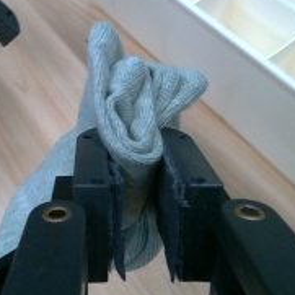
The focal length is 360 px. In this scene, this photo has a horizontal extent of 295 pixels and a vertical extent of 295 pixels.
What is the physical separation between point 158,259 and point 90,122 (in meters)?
0.131

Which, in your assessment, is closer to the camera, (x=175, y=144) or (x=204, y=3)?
(x=175, y=144)

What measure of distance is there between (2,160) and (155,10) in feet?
0.463

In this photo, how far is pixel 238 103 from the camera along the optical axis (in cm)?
20.8

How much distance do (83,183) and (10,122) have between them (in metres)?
0.197

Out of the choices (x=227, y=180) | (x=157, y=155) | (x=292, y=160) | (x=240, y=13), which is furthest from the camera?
(x=240, y=13)

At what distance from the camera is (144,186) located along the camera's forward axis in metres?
0.092

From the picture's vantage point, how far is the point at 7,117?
249mm

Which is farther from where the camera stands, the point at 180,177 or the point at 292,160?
the point at 292,160

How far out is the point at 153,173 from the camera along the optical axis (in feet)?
0.298

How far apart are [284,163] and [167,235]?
5.83 inches

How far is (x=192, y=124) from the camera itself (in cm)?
24.3

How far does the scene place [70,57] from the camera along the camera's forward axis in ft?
0.889

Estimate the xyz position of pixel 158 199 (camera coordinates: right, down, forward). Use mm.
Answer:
(3, 13, 92)

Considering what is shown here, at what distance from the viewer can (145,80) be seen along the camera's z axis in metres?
0.095

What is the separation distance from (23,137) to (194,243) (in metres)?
0.194

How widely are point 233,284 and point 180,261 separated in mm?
12

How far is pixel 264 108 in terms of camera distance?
7.49 inches

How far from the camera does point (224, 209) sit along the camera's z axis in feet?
0.234

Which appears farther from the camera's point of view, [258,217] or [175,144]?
[175,144]

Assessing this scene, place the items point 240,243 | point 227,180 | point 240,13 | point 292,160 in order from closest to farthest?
point 240,243
point 292,160
point 227,180
point 240,13

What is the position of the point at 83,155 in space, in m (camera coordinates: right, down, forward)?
(-0.015, 0.002, 0.083)

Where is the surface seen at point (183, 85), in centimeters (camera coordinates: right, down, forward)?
(1.0, -1.7, 10.0)
